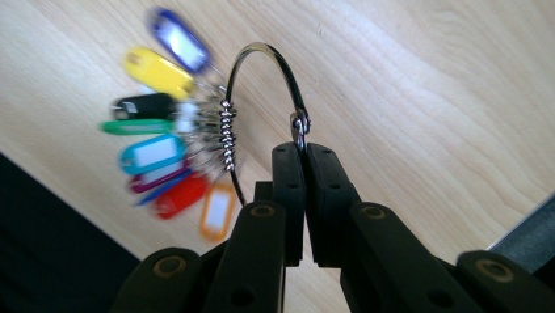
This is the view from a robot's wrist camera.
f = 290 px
> I need the actual distance from the point at (151, 106) to the point at (43, 242), not the on-screen one.
[A] 5.5 inches
[B] 2.7 inches
[A] 5.5 inches
> What's farther from the viewpoint: the point at (413, 283) or the point at (151, 106)?
[A] the point at (151, 106)
[B] the point at (413, 283)
[A] the point at (151, 106)
> distance camera the point at (104, 128)
[A] 3.3 inches
[B] 7.2 inches
[B] 7.2 inches
> Camera-to-point at (368, 104) range?
[A] 4.8 inches
[B] 8.2 inches
[B] 8.2 inches
> What is the depth value of the point at (434, 190)?
[A] 8.9 inches
[B] 5.3 inches
[A] 8.9 inches
